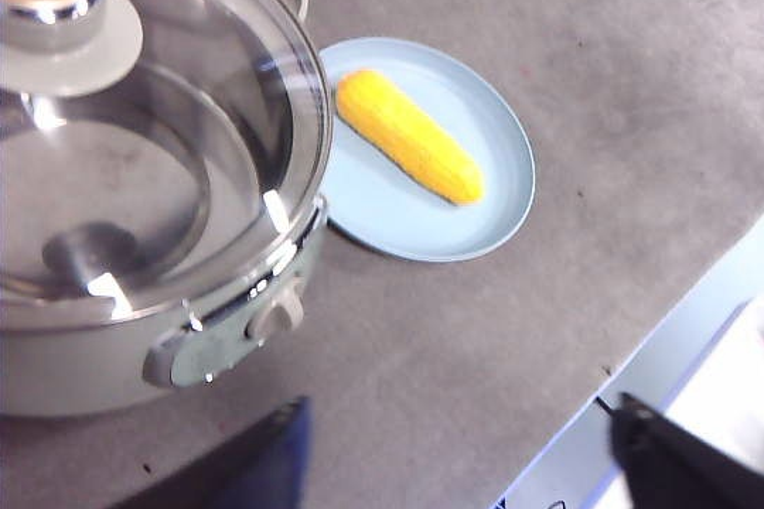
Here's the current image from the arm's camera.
1. If the image were wrongly displayed as its mirror image, which way would one look from the lid to find the corn, left or right?
(A) right
(B) left
B
2. Which has fewer pixel columns between it and the image's right edge: the corn or the lid?
(A) the lid
(B) the corn
B
